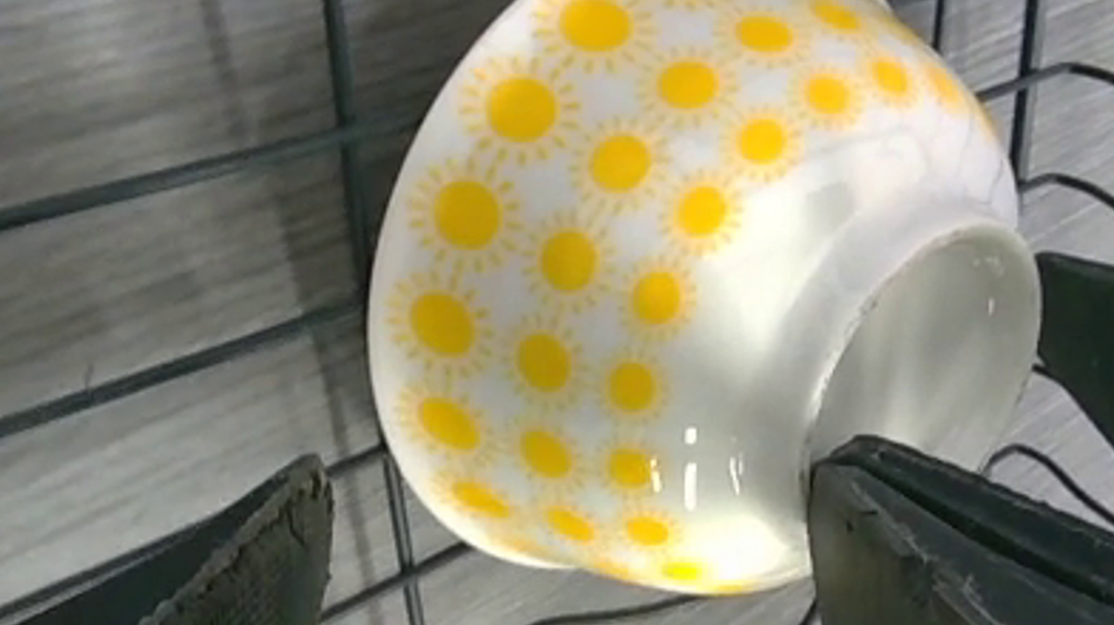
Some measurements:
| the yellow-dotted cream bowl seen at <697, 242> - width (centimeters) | 10.0 |
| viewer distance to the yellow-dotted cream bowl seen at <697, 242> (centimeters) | 14.1 |
